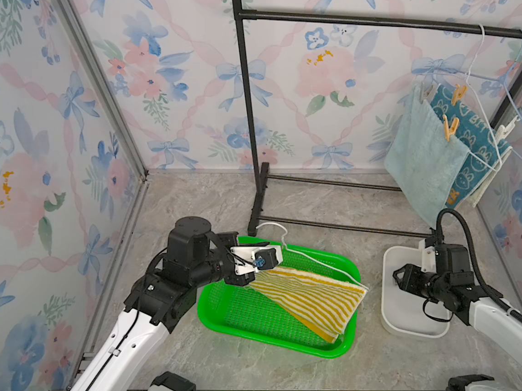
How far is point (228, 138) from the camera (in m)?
1.166
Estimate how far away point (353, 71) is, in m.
0.983
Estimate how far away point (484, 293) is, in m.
0.617
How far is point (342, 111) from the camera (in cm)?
108.3
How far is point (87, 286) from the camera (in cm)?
93.8
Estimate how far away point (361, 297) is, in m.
0.746
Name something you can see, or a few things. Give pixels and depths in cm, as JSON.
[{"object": "white hanger", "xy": [485, 114], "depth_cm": 70.2}, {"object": "teal patterned towel", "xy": [459, 115], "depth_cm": 85.3}, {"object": "white clothespin", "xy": [503, 130], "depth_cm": 75.0}, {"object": "black clothes rack", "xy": [257, 181], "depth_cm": 110.4}]
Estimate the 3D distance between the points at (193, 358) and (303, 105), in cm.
78.3
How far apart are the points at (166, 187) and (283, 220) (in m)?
0.439
